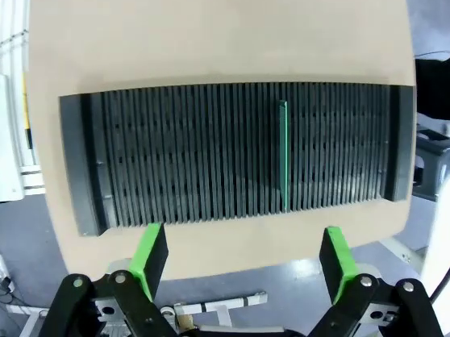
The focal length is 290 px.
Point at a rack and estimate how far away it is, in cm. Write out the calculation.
Position in the image: (183, 152)
Opposite edges: (233, 83), (249, 216)
Span in the image = sqrt((249 - 233)^2 + (216 - 83)^2) = 134 px
Actual span: about 17.6 cm
Depth = focal length * actual span / span in the image = 290 * 17.6 / 134 = 38.1 cm
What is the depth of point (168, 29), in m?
0.342
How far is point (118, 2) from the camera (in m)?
0.323
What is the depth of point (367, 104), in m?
0.387
